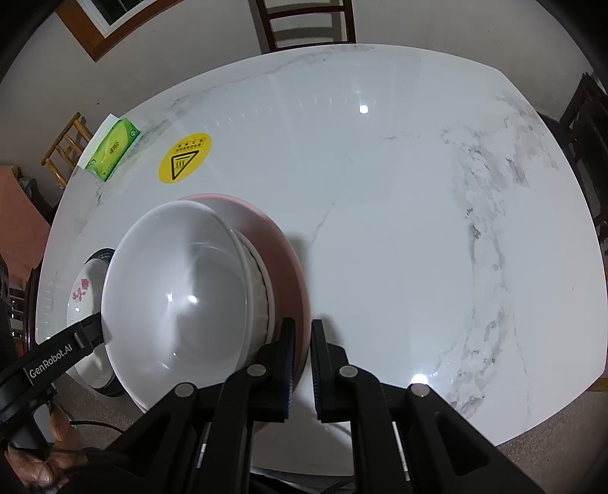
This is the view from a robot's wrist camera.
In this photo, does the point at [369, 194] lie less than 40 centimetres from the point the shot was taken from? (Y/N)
Y

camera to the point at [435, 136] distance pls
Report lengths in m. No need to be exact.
That's 0.23 metres.

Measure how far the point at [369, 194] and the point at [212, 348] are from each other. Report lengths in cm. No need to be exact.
Approximately 20 centimetres.

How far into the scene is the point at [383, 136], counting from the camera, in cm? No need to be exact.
About 24 centimetres.

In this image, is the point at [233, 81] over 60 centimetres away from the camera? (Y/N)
N

